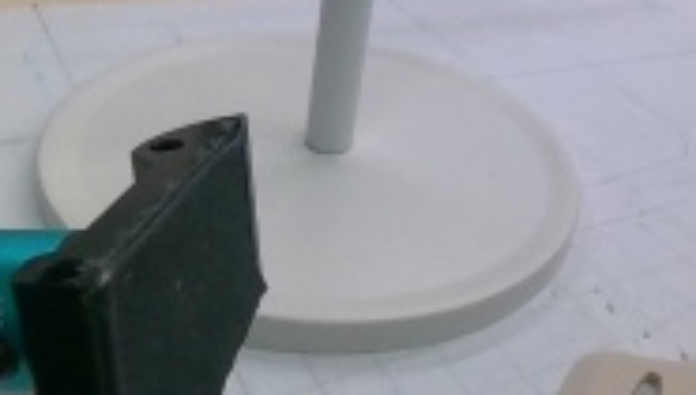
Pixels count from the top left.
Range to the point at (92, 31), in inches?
16.7
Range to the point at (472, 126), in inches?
14.3
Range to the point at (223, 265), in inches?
3.8
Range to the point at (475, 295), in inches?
10.6
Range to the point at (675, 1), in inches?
22.6
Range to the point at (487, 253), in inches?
11.4
